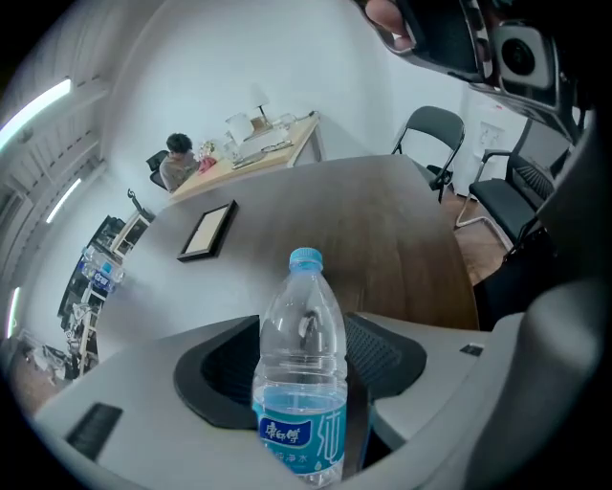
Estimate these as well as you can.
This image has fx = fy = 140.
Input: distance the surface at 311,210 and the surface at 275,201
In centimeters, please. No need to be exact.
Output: 8 cm.
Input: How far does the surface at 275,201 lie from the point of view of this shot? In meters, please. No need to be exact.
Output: 0.27 m.
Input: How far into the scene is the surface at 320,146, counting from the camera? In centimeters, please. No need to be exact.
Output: 116 cm.
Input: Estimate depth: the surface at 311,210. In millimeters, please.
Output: 229 mm.
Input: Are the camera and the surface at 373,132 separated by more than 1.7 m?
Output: No.
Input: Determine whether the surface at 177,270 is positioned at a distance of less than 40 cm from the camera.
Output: Yes.
